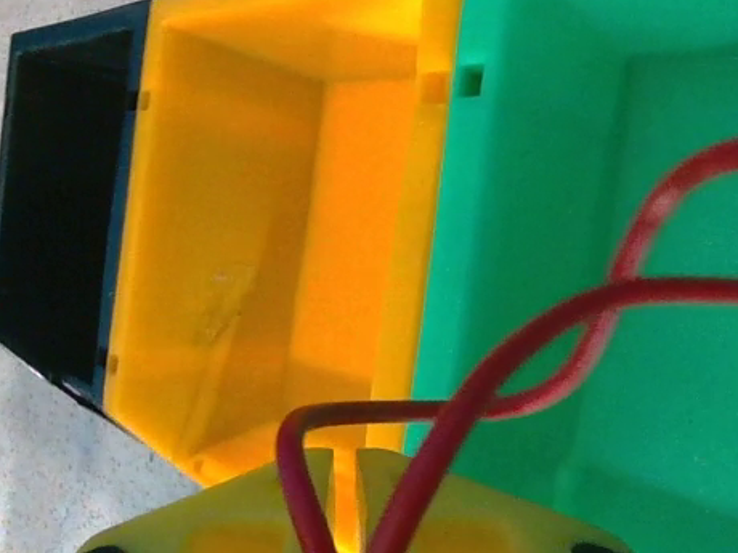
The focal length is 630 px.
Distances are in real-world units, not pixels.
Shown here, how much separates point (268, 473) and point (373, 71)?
0.171m

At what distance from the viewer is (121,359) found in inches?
8.06

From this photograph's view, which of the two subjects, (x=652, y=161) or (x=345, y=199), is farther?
(x=345, y=199)

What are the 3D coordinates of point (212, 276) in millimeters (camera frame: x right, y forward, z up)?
(-56, 224, 0)

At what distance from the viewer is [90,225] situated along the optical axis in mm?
308

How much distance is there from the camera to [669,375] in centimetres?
17.2

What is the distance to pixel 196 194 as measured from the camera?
21.3 cm

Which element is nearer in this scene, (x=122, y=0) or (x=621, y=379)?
(x=621, y=379)

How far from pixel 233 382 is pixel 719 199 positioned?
6.75 inches

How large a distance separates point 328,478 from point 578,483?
5.07 inches

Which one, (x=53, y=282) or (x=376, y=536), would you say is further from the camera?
(x=53, y=282)

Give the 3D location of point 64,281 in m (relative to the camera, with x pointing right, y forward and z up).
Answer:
(-0.151, 0.303, -0.002)

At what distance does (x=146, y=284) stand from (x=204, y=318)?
27 millimetres

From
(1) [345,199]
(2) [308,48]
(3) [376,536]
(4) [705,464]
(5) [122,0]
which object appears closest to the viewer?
(3) [376,536]

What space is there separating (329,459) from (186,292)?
0.474 ft

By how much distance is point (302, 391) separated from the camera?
0.843 feet

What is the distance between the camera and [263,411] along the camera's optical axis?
255 millimetres

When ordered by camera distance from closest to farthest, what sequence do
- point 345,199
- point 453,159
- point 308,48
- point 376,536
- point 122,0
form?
1. point 376,536
2. point 453,159
3. point 308,48
4. point 345,199
5. point 122,0

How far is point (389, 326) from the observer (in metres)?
0.138

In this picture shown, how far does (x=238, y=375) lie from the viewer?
241 mm

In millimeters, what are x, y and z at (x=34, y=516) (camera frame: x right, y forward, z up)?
(-227, 420, -164)

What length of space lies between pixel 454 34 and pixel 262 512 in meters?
0.099

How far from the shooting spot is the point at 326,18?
0.167 metres
